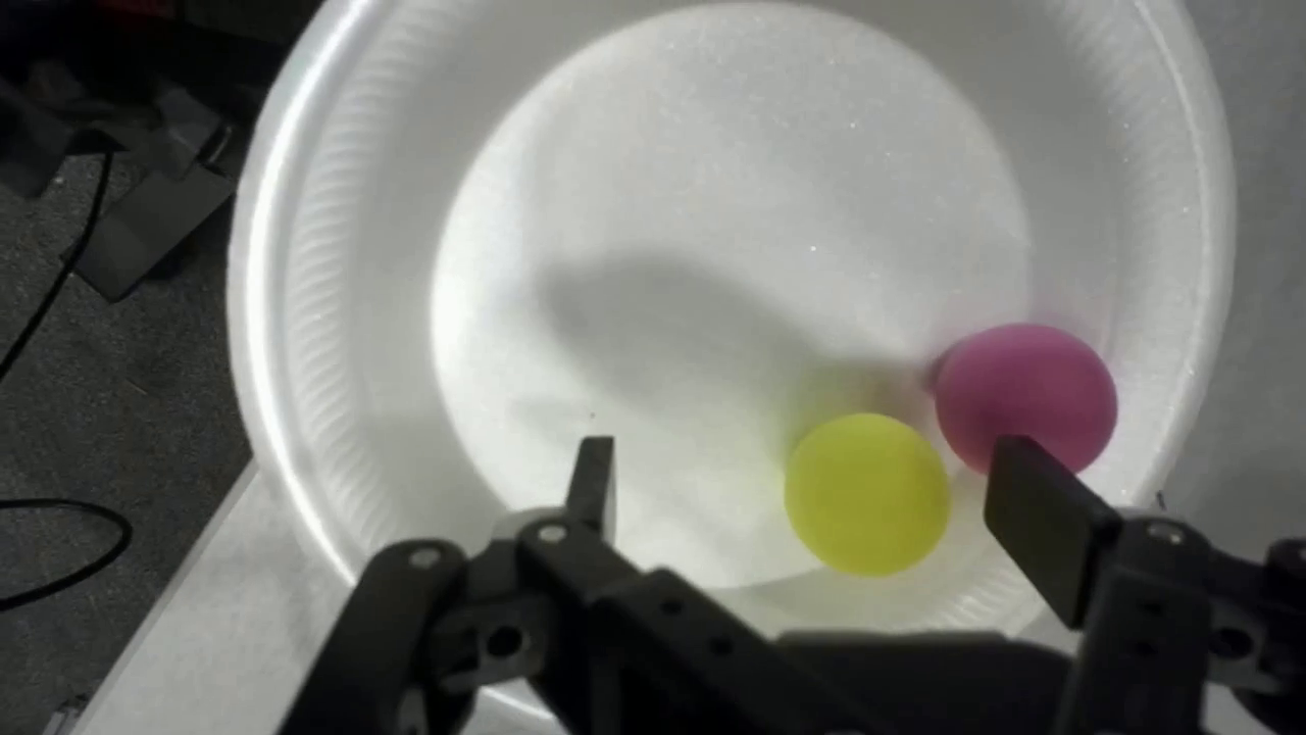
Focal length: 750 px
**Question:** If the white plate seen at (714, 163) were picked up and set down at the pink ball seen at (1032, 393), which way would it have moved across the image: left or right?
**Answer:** right

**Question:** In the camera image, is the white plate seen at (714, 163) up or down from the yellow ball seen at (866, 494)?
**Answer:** up

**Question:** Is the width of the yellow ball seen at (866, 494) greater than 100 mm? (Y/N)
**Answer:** N

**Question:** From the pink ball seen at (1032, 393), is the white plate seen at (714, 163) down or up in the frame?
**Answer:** up

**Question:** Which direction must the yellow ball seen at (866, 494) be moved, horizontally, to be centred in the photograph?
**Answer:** left

